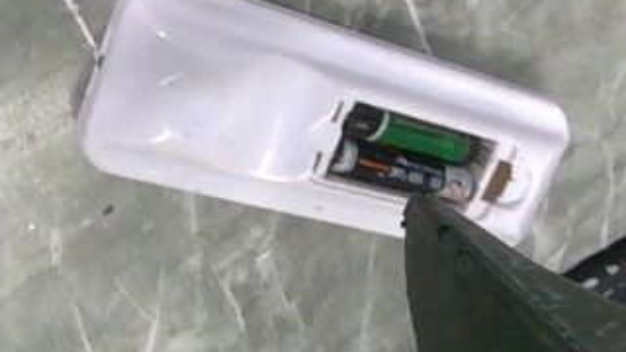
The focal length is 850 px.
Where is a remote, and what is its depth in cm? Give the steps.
Pixel: (315, 114)
Edges: (292, 214), (352, 34)
Size in pixels = √((352 - 292)² + (214 - 34)²) = 190 px
Physical size ≈ 4.8 cm
Depth = focal length · physical size / size in pixels = 850 · 4.8 / 190 = 21.5 cm
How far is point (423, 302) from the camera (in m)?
0.134
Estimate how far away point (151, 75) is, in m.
0.189
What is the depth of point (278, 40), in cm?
19.6
